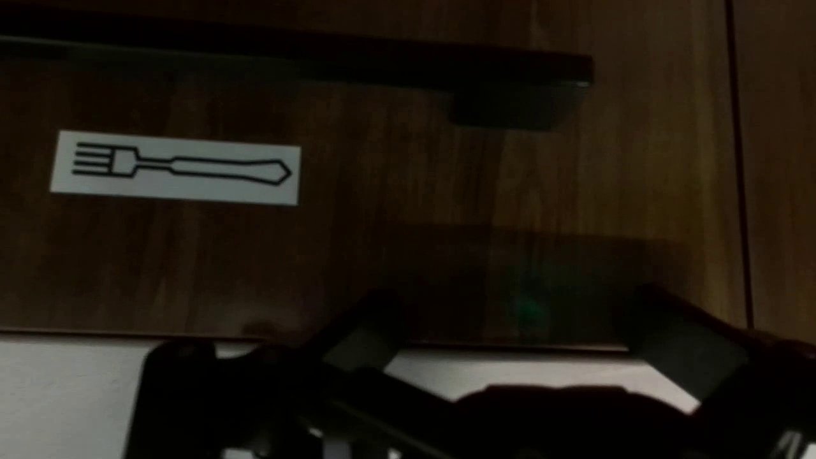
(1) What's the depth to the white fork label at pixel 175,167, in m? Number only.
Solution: 0.143
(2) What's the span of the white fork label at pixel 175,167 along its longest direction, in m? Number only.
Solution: 0.073
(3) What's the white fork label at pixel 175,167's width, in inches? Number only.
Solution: 0.7
